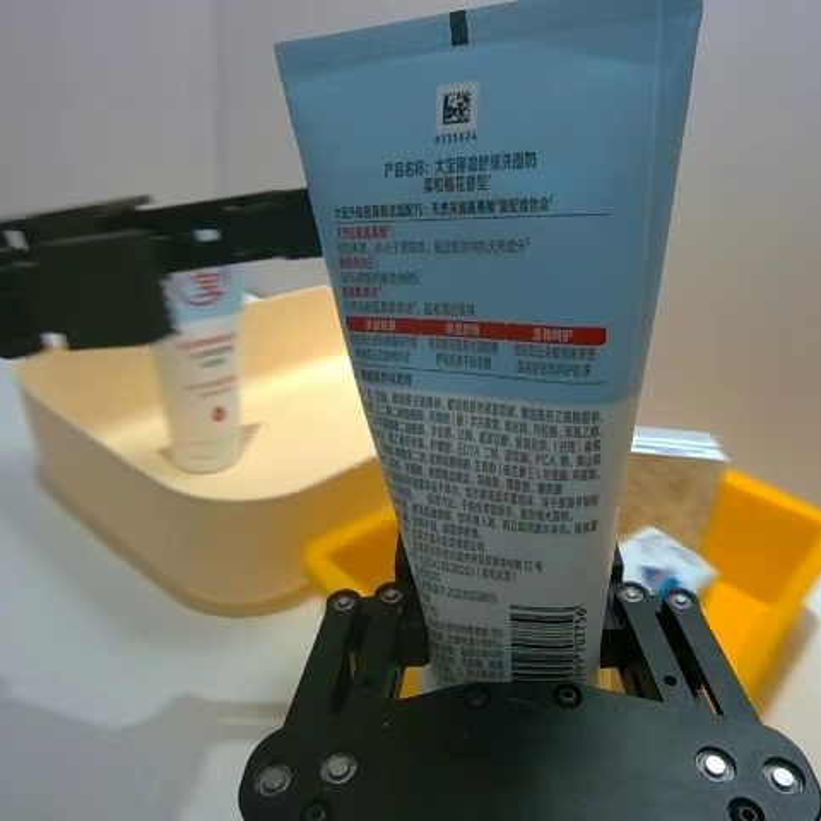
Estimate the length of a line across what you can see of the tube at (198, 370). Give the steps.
True size ≈ 5.0 cm
Edge pixels: (158, 370), (238, 370)
Apparent size = 238 - 158 = 80 px
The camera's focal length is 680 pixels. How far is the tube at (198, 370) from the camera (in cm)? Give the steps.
Depth = focal length * true size / apparent size = 680 * 5.0 / 80 = 42.5 cm
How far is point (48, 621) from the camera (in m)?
0.343
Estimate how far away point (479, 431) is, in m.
0.115
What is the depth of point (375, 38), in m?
0.089
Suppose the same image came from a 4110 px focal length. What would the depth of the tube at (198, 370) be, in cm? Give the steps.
Depth = focal length * true size / apparent size = 4110 * 5.0 / 80 = 256.9 cm
